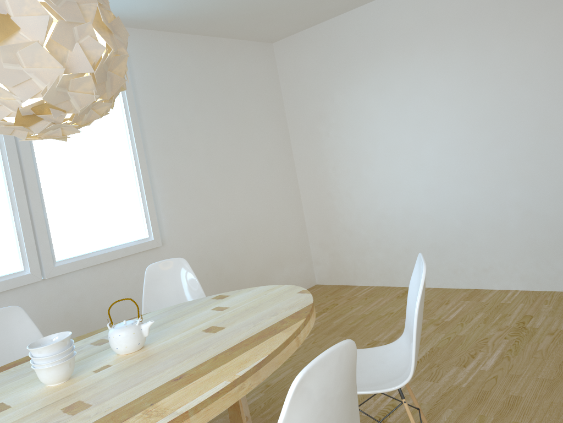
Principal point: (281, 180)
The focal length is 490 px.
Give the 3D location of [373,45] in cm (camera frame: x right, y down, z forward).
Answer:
(86, -126, 456)

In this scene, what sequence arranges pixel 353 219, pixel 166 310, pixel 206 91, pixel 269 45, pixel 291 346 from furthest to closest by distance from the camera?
pixel 269 45
pixel 353 219
pixel 206 91
pixel 166 310
pixel 291 346

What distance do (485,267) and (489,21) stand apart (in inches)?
80.1

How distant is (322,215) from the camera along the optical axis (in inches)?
206

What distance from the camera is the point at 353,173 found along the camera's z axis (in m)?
4.90

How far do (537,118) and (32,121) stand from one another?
353cm

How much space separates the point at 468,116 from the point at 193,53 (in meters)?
2.49

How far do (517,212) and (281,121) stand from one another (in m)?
2.50

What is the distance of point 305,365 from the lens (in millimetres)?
3297

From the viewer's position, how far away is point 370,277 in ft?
16.2

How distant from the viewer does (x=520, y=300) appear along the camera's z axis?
12.4 feet

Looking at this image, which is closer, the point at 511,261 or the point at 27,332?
the point at 27,332

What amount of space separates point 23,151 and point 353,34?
3053 mm

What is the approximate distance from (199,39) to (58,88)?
322cm

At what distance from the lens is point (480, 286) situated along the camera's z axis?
4.21 m

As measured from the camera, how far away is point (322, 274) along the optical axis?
5337 mm

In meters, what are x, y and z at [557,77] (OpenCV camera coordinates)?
(2.05, -0.77, 3.62)

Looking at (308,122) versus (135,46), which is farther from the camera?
(308,122)

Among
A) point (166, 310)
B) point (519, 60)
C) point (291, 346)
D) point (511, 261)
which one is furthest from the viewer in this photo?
point (511, 261)

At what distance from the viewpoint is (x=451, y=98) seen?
415cm

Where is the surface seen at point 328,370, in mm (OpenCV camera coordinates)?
(110, 445, 1140)

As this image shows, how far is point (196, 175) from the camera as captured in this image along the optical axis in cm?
434

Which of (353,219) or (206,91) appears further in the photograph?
(353,219)
